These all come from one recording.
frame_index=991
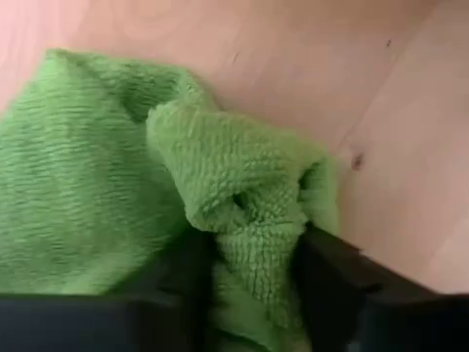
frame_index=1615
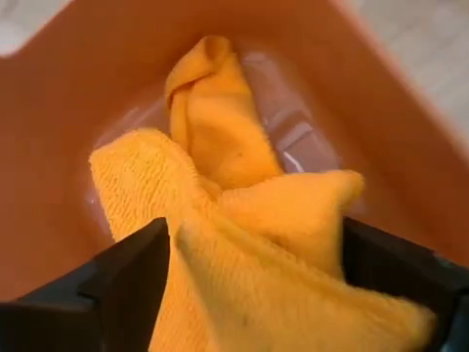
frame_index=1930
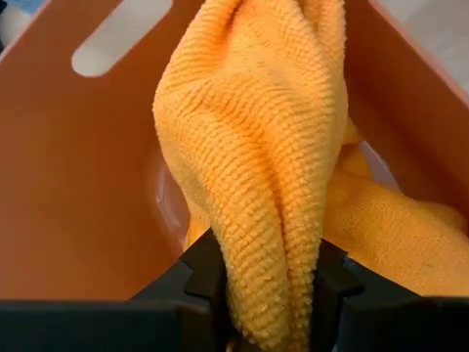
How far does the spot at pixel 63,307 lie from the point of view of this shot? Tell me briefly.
The depth is 3.4 cm.

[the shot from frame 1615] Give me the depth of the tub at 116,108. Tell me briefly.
About 19.7 cm from the camera.

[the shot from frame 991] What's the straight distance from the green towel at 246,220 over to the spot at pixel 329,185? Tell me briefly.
Best guess: 3.0 cm.

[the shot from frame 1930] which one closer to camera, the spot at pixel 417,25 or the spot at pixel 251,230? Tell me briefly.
The spot at pixel 251,230 is in front.

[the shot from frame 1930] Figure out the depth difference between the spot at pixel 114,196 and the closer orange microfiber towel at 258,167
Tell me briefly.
Roughly 13.1 cm farther from the camera.

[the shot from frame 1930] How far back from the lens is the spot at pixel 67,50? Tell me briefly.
Close to 16.2 cm.

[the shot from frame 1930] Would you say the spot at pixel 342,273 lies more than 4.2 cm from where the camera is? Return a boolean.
True

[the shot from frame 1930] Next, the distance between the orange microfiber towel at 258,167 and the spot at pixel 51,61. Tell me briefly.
My estimate is 14.4 cm.

